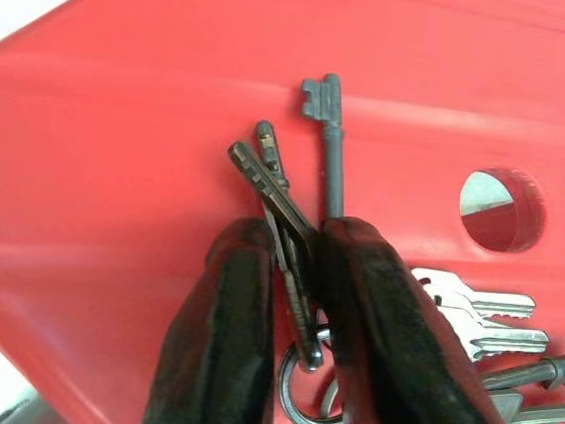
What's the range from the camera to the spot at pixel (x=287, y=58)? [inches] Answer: It's 4.4 in away.
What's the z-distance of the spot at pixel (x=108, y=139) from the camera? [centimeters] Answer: Approximately 10.0 cm.
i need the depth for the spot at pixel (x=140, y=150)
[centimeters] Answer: About 10.2 cm.
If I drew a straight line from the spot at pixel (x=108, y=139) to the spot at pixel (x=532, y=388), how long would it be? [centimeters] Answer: My estimate is 13.7 cm.
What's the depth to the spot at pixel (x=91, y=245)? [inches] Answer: That's 3.8 in.
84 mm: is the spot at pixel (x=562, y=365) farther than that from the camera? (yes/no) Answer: yes
